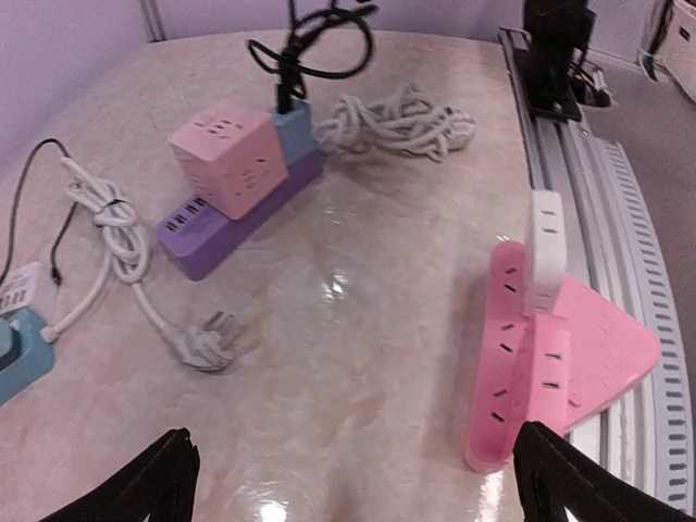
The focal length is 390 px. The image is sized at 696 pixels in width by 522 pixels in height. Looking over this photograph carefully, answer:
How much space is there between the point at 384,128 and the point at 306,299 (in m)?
0.170

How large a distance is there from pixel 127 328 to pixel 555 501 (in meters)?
0.286

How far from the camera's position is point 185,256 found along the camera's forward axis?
25.8 centimetres

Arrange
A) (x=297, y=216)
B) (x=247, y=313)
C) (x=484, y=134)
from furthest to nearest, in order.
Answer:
(x=484, y=134), (x=297, y=216), (x=247, y=313)

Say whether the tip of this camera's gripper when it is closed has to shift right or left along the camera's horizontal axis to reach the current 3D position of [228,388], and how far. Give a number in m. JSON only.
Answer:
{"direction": "left", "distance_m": 0.078}

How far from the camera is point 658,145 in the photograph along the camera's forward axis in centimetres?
36.1

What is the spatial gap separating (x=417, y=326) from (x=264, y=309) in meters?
0.105

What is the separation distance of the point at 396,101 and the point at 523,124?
0.170m

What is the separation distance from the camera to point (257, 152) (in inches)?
10.04

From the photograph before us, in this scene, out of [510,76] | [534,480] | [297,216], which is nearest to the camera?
[534,480]

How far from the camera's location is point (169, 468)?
0.259 feet

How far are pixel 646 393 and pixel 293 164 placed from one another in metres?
0.323

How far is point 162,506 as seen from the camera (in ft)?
0.254

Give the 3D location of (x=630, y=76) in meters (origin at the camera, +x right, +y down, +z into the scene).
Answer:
(0.471, -0.310, 0.471)

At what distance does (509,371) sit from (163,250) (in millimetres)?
259

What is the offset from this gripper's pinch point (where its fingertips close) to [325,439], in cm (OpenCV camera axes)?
(-1.5, 5.3, 11.4)

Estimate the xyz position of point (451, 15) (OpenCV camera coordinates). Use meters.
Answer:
(0.186, -0.446, 0.583)

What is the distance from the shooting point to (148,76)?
52.8cm

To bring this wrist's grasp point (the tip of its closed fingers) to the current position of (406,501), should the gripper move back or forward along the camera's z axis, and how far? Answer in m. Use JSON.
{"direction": "forward", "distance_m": 0.090}

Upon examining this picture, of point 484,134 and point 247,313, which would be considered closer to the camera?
point 247,313

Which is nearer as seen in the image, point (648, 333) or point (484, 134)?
point (648, 333)

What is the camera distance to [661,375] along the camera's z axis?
206 millimetres

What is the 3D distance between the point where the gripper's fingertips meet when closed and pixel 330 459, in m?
0.125

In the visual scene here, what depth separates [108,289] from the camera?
0.279 m

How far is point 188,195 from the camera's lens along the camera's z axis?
339 millimetres

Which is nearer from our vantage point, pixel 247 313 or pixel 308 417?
pixel 308 417

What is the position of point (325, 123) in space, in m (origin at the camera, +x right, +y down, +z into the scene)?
(-0.022, -0.130, 0.345)
